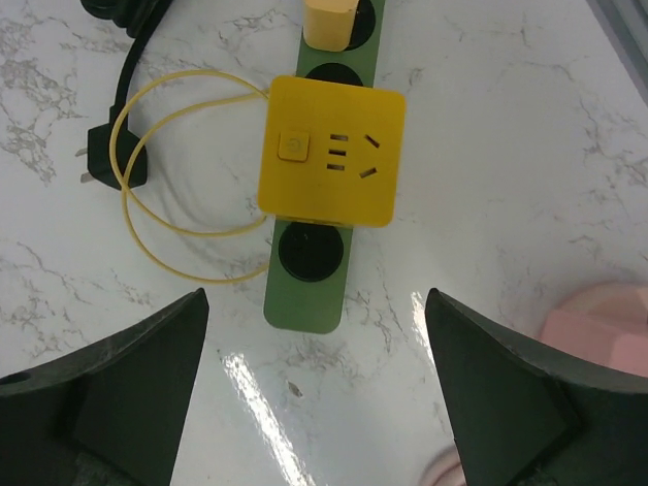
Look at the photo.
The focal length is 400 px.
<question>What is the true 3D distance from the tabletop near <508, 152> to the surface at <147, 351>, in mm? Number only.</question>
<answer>238</answer>
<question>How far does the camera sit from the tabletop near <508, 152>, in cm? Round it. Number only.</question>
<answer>25</answer>
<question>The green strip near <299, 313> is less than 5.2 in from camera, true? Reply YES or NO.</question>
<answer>NO</answer>
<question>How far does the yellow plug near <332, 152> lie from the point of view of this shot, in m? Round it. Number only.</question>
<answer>0.17</answer>
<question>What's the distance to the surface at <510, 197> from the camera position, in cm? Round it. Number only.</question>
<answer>25</answer>
